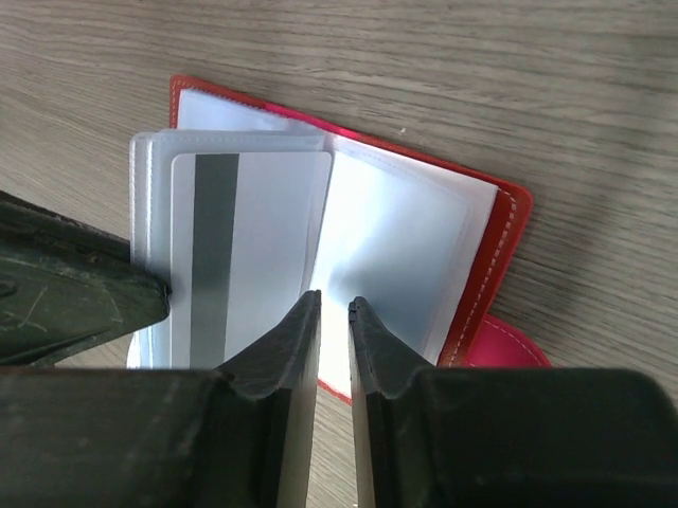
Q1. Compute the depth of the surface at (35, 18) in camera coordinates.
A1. The distance between the lens and the surface at (35, 18) is 24.7 centimetres.

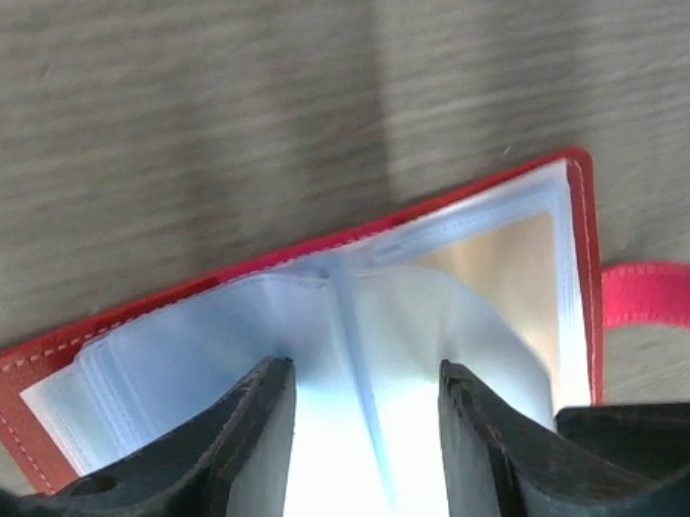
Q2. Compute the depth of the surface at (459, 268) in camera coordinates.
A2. The distance between the lens and the surface at (459, 268) is 15.6 centimetres.

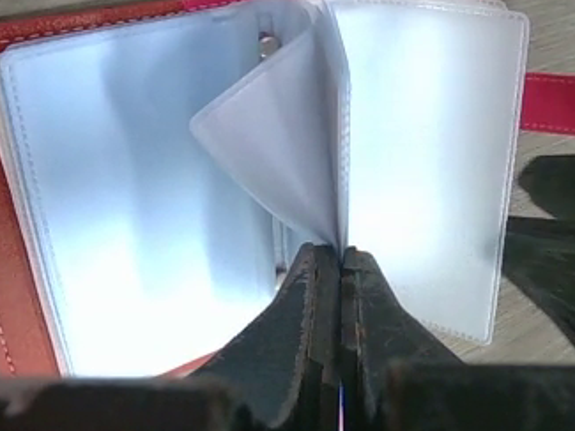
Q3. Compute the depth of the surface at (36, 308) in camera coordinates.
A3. The distance between the lens and the surface at (36, 308) is 17.8 centimetres.

